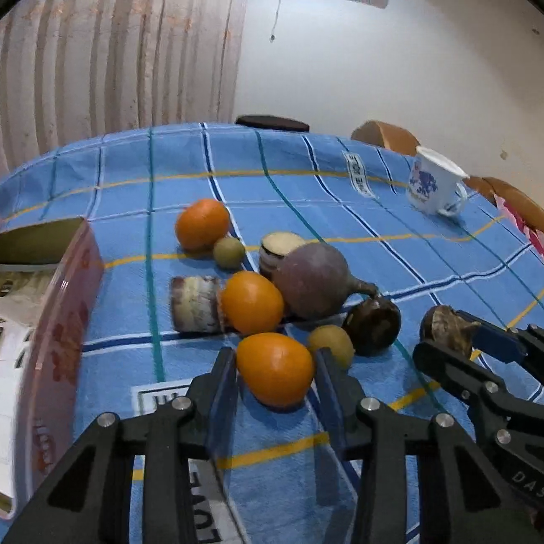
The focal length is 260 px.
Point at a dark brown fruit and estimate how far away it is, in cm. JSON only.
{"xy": [371, 324], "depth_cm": 14.1}
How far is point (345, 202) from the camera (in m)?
0.321
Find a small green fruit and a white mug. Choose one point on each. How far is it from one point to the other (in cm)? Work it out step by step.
Small green fruit: pixel (229, 252), depth: about 18.5 cm
White mug: pixel (434, 182), depth: about 32.7 cm
Difference in the image plane: about 32.3 cm
Depth difference = 32.7 - 18.5 = 14.2 cm
Total distance = sqrt(difference in the image plane^2 + depth difference^2) = sqrt(32.3^2 + 14.2^2) = 35.3 cm
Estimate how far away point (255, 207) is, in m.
0.269
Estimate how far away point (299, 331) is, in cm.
16.3
